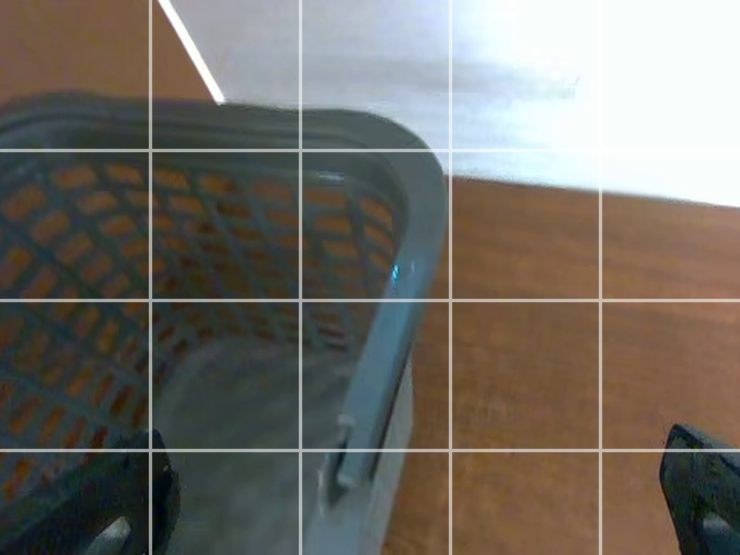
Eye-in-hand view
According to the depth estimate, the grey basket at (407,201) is 22.1 cm from the camera.
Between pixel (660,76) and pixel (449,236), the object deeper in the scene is pixel (449,236).
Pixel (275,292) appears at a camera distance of 39.3 cm.
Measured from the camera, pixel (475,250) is 54.1 cm away.
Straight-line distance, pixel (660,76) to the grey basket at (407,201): 35.3 cm.
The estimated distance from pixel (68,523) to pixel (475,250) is 49.6 cm.
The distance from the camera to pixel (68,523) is 7.5 cm.
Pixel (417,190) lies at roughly 22.3 cm from the camera.
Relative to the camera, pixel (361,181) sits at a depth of 26.6 cm.
